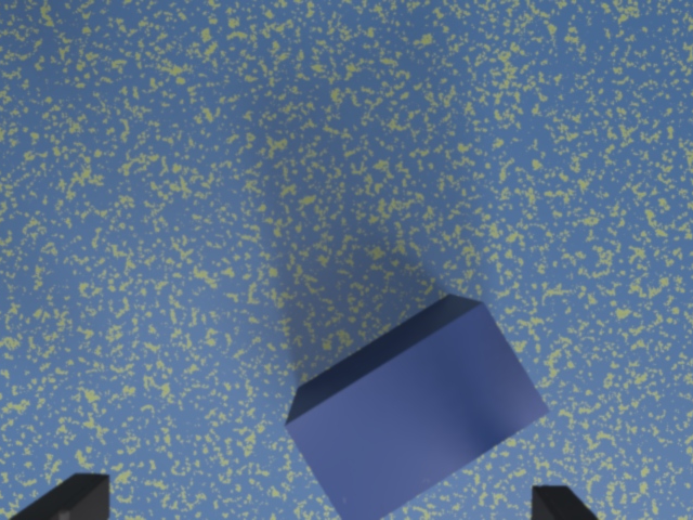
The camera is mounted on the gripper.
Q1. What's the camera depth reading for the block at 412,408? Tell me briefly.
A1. Along the camera's viewing axis, the block at 412,408 is 142 mm out.

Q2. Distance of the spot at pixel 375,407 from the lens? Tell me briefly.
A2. The camera sees the spot at pixel 375,407 at a depth of 142 mm.

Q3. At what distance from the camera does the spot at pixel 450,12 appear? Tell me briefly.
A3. The distance from the camera to the spot at pixel 450,12 is 188 mm.

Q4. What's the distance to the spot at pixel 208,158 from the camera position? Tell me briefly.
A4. The camera sees the spot at pixel 208,158 at a depth of 186 mm.

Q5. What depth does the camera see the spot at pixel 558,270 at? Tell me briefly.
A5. The estimated depth of the spot at pixel 558,270 from the camera is 187 mm.

